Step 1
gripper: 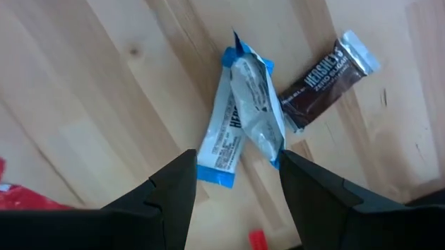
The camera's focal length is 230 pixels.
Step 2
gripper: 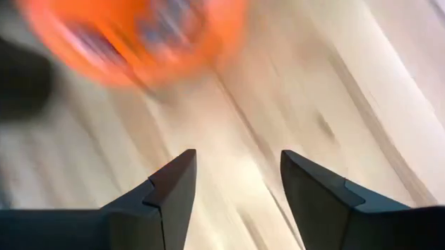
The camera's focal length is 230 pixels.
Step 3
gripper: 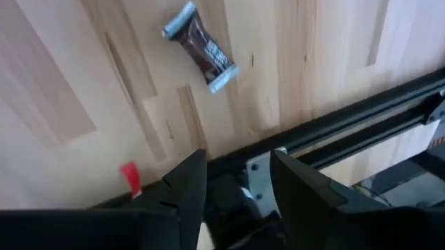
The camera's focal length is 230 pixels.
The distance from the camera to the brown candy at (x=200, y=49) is 0.177 meters.
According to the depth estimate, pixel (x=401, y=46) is 0.271 meters from the camera.
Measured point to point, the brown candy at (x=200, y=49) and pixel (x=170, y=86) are 0.044 meters apart.
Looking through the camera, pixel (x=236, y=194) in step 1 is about 0.187 meters away.
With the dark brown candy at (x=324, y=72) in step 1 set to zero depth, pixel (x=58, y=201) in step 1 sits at 0.042 meters.
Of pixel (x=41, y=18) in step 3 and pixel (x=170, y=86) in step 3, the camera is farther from pixel (x=170, y=86) in step 3.
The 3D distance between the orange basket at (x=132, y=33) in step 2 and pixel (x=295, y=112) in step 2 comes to 0.194 meters.
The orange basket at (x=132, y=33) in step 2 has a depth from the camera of 0.245 meters.
